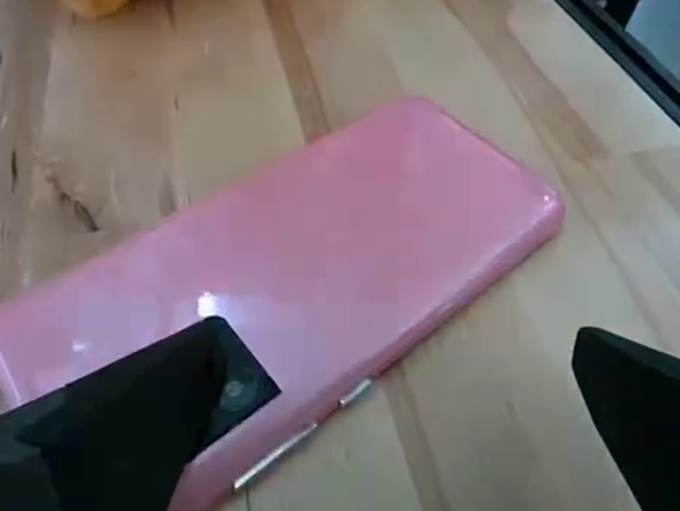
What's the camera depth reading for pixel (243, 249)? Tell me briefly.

Close to 0.129 m.

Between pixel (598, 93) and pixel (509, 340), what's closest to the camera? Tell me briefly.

Pixel (509, 340) is the nearer one.

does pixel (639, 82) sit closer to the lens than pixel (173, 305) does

no

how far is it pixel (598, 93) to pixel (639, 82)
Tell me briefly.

Close to 0.022 m.

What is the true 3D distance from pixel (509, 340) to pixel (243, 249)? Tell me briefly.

Around 0.073 m.

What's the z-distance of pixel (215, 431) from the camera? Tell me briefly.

0.102 m, roughly.

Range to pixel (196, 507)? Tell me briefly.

Roughly 0.097 m.

